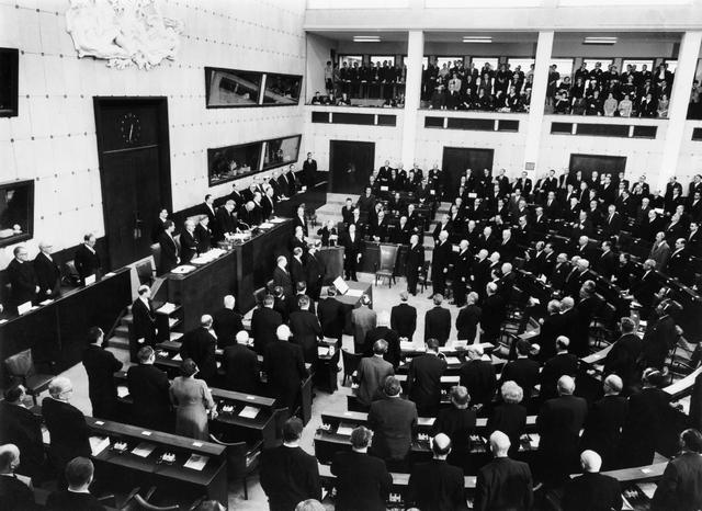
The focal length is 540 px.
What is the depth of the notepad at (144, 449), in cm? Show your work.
Edges: (130, 452), (155, 446)
Physical span: about 26.9 cm
Apparent span = sqrt((155 - 130)^2 + (452 - 446)^2) = 26 px
Distance = focal length * physical span / apparent span = 540 * 26.9 / 26 = 558.7 cm
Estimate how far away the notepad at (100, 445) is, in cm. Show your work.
Edges: (89, 442), (110, 442)
Physical span: about 22.4 cm
Apparent span = 110 - 89 = 21 px
Distance = focal length * physical span / apparent span = 540 * 22.4 / 21 = 576.0 cm
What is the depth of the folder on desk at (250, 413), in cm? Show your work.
Edges: (240, 410), (257, 414)
Physical span: about 21.5 cm
Apparent span = sqrt((257 - 240)^2 + (414 - 410)^2) = 17 px
Distance = focal length * physical span / apparent span = 540 * 21.5 / 17 = 682.9 cm
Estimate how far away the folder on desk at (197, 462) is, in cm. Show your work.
Edges: (187, 459), (206, 465)
Physical span: about 20.2 cm
Apparent span = sqrt((206 - 187)^2 + (465 - 459)^2) = 20 px
Distance = focal length * physical span / apparent span = 540 * 20.2 / 20 = 545.4 cm
